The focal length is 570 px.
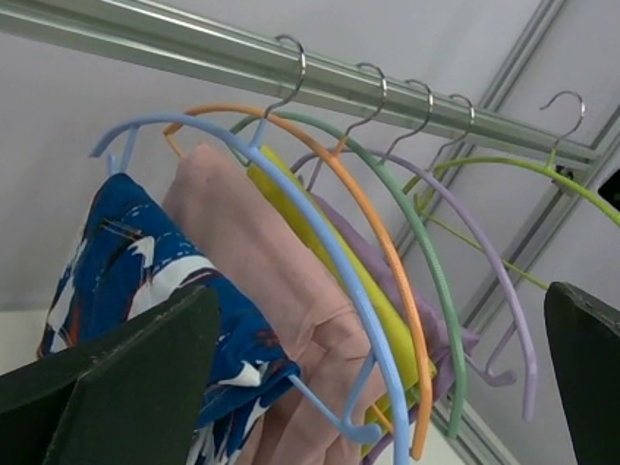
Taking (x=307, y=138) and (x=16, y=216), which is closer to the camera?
(x=307, y=138)

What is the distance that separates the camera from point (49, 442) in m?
0.081

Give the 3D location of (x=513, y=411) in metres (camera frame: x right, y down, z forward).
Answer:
(0.356, 0.313, 0.970)

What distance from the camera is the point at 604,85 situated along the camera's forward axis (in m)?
0.874

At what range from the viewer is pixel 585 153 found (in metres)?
0.706

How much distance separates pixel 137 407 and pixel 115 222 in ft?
1.353

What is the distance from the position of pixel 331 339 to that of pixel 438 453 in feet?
1.755

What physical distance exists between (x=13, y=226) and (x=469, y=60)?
2.397ft

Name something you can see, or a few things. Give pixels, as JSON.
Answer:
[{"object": "hanger", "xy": [613, 216]}]

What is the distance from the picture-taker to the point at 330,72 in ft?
1.284

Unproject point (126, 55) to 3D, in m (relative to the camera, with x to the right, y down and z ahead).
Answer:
(-0.095, -0.093, 0.311)

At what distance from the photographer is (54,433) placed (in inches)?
3.25

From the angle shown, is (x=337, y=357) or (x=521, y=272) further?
(x=521, y=272)

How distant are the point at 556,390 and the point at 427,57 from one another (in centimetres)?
58.7

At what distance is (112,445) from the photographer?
0.098 meters

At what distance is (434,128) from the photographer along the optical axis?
1.599ft

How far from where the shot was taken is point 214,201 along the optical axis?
0.527 meters

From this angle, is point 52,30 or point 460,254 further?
point 460,254
